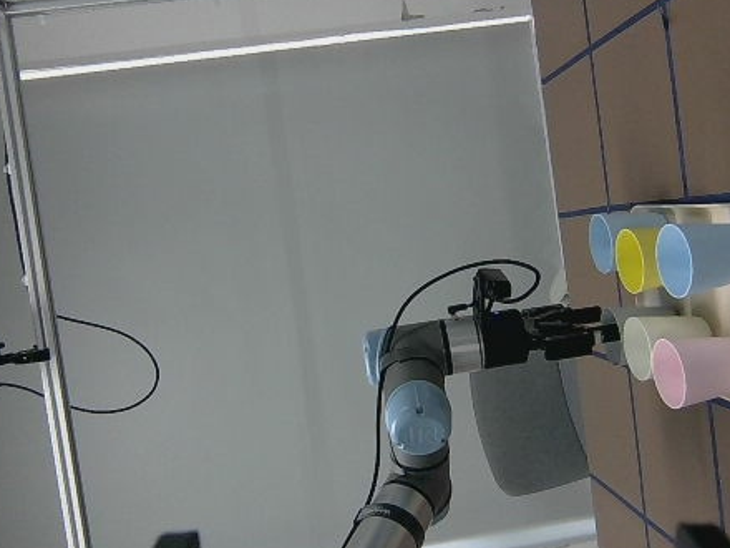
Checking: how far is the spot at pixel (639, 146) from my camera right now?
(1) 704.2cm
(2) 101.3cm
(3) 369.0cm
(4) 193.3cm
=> (2)
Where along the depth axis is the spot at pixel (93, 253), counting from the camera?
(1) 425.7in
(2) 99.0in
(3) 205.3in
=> (2)
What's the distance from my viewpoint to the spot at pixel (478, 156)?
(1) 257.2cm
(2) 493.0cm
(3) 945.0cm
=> (1)
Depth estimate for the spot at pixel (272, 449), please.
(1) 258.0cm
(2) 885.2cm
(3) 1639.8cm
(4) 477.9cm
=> (1)
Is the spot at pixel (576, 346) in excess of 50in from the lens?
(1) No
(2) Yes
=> (1)
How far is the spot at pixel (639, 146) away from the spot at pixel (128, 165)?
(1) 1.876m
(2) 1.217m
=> (1)
